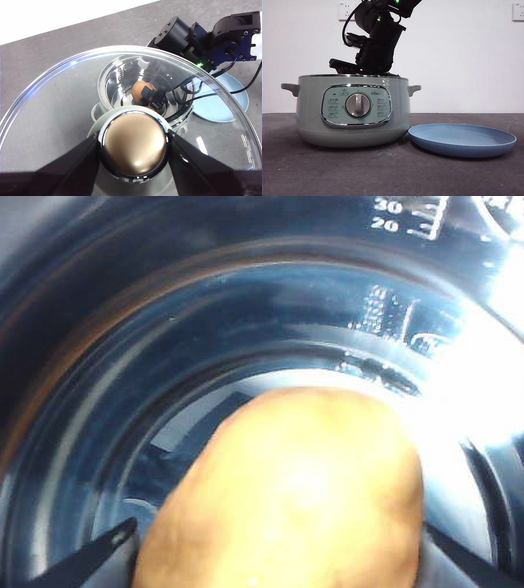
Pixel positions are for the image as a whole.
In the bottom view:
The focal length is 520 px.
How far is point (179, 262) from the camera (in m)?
0.151
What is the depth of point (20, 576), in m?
0.164
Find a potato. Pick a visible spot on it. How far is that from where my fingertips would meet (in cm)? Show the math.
Where the fingertips would meet: pixel (272, 532), depth ≈ 13.4 cm
Potato: pixel (280, 536), depth ≈ 9.7 cm
Ahead = object depth - fingertip depth = 9.7 - 13.4 = -3.7 cm
Right of the fingertips ≈ 0.2 cm
Down from the fingertips ≈ -0.6 cm
Total distance = sqrt(ahead^2 + right^2 + down^2) = sqrt((-3.7)^2 + 0.2^2 + (-0.6)^2) = 3.8 cm
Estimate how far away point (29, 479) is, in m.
0.166
